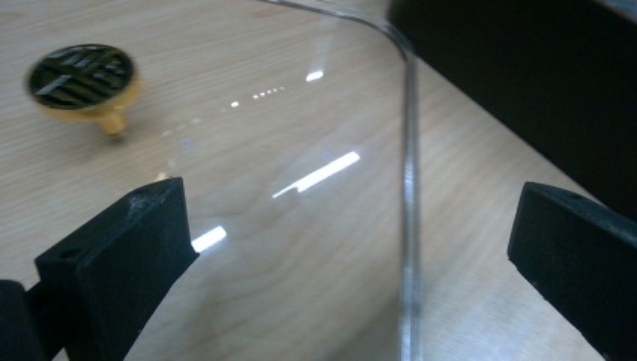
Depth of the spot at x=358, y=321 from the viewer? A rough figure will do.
4 in.
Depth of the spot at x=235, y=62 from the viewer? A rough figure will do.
7 in.
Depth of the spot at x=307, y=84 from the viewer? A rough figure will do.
7 in.
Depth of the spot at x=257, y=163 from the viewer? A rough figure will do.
5 in.
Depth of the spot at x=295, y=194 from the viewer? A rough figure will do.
5 in.
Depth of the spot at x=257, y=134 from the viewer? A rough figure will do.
6 in.
